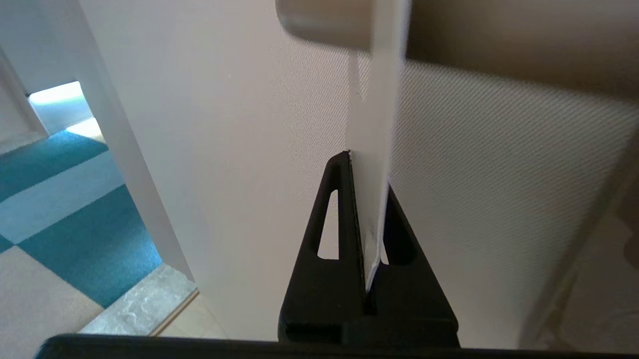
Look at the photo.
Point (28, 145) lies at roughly 2.158 meters from the camera.
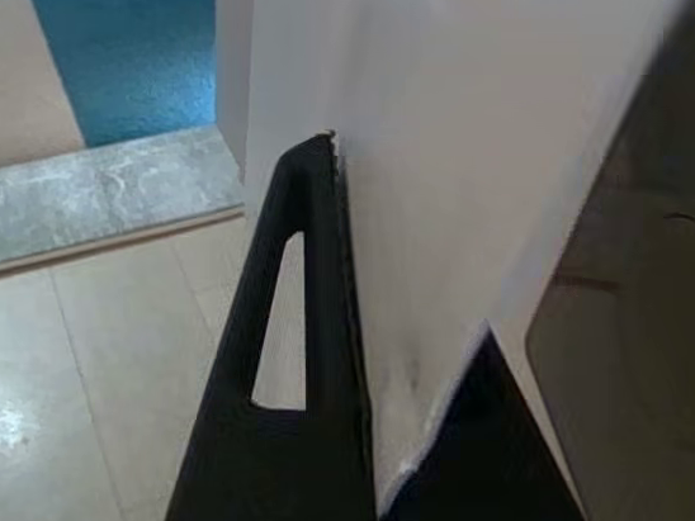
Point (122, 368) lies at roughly 1.147 meters from the camera.
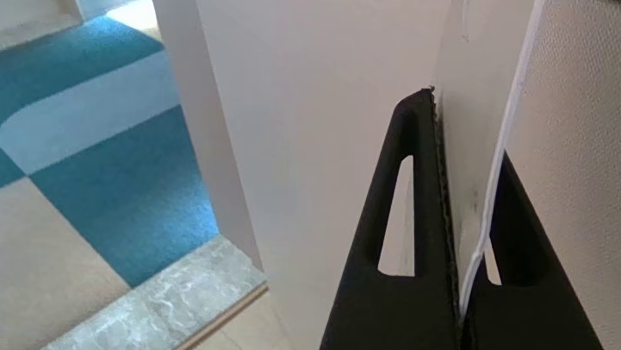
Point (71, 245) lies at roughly 1.522 meters from the camera.
